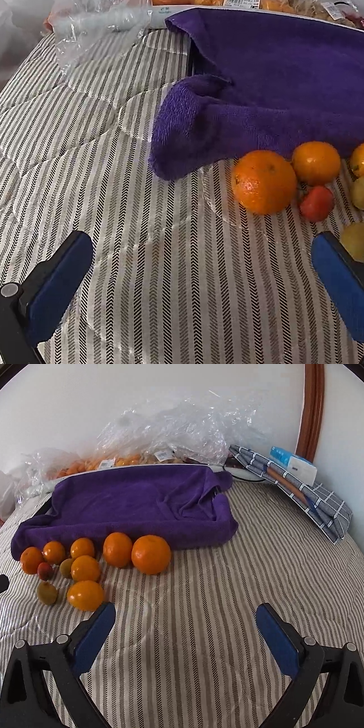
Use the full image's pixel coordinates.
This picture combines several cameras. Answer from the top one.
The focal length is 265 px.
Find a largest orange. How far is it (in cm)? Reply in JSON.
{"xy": [265, 182], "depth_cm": 14.9}
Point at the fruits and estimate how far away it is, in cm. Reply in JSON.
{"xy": [358, 186], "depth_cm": 16.3}
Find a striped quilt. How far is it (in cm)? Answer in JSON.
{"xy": [164, 289], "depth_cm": 13.3}
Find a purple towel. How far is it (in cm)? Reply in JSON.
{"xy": [293, 83], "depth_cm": 25.3}
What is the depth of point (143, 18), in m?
0.303
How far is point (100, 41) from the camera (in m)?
0.258
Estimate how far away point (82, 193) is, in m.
0.170
